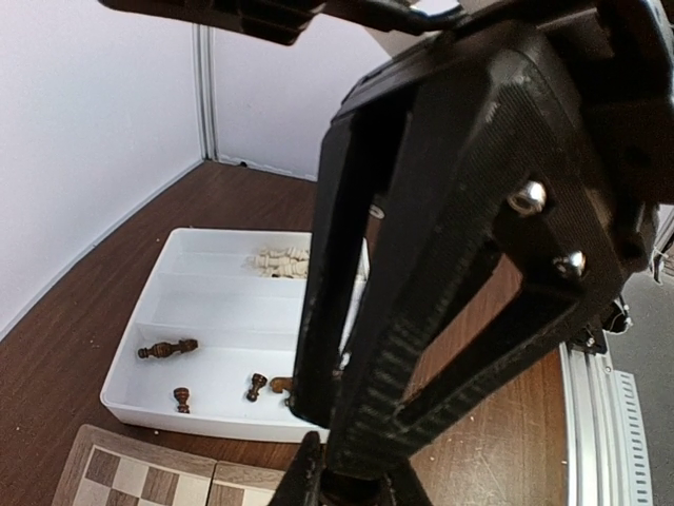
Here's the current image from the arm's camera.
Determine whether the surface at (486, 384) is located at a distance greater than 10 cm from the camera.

Nope

